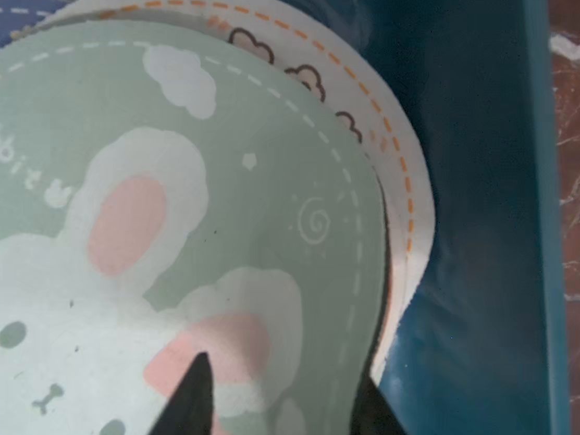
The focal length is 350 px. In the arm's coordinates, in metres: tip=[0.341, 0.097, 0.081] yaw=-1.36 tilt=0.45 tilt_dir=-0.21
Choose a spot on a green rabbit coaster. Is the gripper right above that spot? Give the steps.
Green rabbit coaster: at (108, 244)
Where the gripper would land: (263, 330)
Offset right in the picture ~ -0.051 m
Offset up in the picture ~ 0.025 m
Picture right, in the arm's axes = (cos(yaw), sin(yaw)) = (cos(-1.36), sin(-1.36)) = (0.209, -0.978)
Picture up, in the arm's axes = (-sin(yaw), cos(yaw)) = (0.978, 0.209)
Move = offset right * picture right + offset up * picture up = -0.051 * (0.209, -0.978) + 0.025 * (0.978, 0.209) = (0.014, 0.055) m
Goal = tip + move = (0.341, 0.097) + (0.014, 0.055) = (0.355, 0.152) m
Distance to move = sqrt(0.014**2 + 0.055**2) = 0.057 m
Lined up (within 0.02 m)? 0.057 >= 0.02, so no
